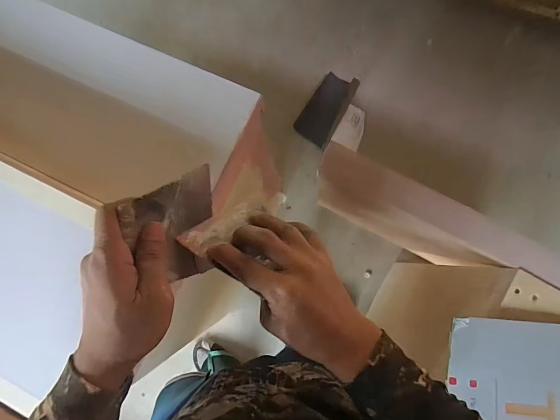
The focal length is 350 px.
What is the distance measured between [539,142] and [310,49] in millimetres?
966

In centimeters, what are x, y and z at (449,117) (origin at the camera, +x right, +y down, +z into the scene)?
(70.7, -38.7, 144.4)

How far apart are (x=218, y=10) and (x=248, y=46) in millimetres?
178

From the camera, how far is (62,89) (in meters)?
0.728

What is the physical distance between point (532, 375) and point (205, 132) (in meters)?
0.614

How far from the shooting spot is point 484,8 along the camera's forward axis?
127.9cm

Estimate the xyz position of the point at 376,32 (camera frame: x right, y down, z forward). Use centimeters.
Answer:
(38.6, -71.0, 138.5)

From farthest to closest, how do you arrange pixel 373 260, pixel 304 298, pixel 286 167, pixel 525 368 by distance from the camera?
pixel 286 167
pixel 373 260
pixel 525 368
pixel 304 298

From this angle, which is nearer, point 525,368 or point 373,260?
point 525,368

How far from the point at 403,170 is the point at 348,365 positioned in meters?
1.357

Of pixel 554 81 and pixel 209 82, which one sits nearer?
pixel 209 82

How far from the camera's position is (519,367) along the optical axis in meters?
0.509

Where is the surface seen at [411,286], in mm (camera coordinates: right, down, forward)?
(337, 196, 887)

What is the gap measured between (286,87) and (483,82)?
793 mm

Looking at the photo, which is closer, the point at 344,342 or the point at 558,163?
the point at 344,342

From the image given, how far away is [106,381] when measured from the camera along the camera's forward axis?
26.8cm

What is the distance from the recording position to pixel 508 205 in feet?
4.366

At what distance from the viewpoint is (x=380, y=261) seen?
123.0cm

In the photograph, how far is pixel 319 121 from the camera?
1.308 m

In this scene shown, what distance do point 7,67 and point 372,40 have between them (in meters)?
1.234

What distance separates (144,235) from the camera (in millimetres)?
294

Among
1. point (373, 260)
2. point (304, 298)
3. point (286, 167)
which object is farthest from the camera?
point (286, 167)

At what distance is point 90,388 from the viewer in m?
0.263
